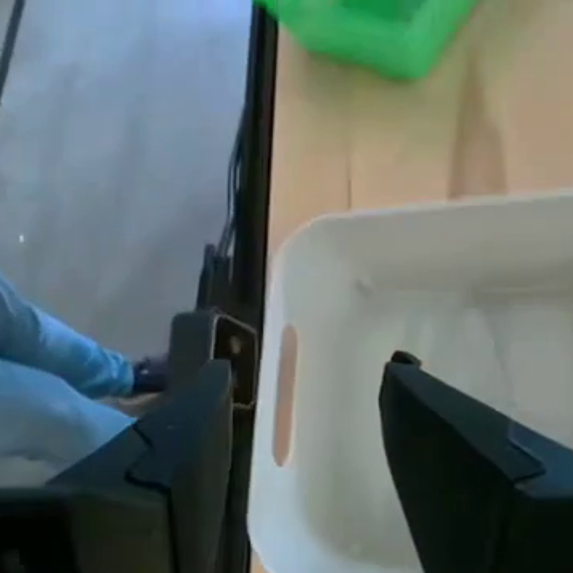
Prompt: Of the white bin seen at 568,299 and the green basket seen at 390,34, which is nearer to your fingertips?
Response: the white bin

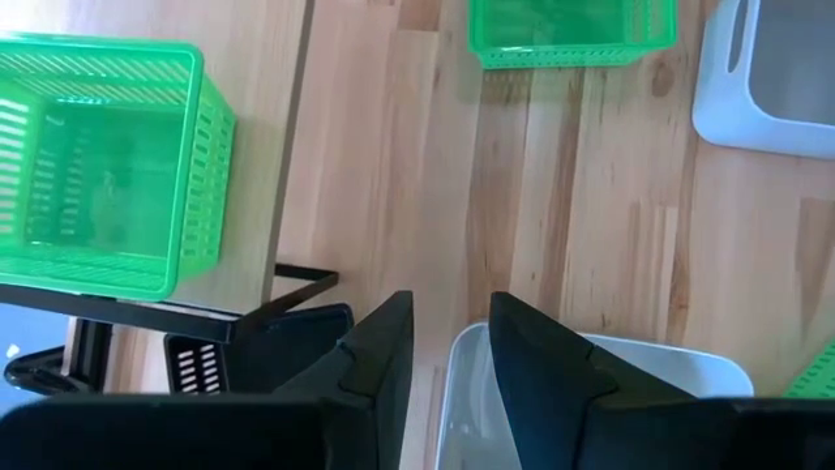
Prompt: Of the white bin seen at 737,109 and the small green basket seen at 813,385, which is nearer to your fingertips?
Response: the white bin

